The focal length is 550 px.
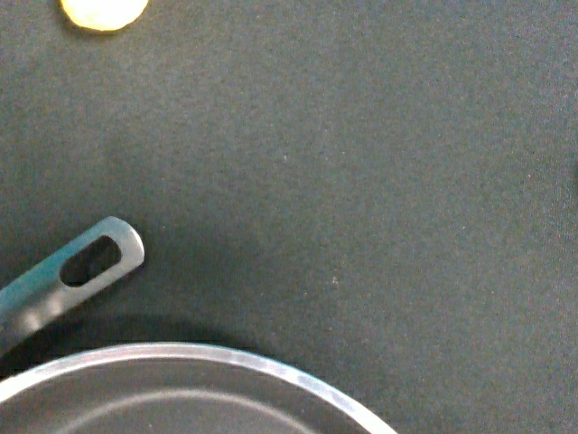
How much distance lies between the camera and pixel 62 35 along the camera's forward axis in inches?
9.08

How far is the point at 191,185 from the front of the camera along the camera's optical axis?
0.230 m

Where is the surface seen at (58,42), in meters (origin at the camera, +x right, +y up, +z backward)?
(-0.096, 0.073, -0.230)

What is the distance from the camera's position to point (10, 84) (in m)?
0.230

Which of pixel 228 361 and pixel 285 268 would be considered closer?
pixel 228 361

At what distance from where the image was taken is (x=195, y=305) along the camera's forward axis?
231 mm

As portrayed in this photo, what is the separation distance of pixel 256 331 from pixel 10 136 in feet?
0.429

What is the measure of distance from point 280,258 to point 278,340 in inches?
1.36

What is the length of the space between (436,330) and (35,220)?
173 mm

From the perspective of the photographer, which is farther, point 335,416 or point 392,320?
point 392,320

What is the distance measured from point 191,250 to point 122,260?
0.094 feet

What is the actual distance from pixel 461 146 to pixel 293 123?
7.0cm

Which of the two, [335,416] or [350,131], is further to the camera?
[350,131]

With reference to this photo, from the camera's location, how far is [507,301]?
0.750ft

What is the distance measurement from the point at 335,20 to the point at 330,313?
122mm

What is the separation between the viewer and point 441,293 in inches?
9.02

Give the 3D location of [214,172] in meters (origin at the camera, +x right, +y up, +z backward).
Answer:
(-0.032, 0.019, -0.230)

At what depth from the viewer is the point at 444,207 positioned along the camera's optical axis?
0.228 meters

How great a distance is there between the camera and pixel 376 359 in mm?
230

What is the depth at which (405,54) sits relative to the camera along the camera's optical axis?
228 millimetres

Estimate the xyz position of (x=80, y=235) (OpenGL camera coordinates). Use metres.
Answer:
(-0.086, -0.007, -0.228)
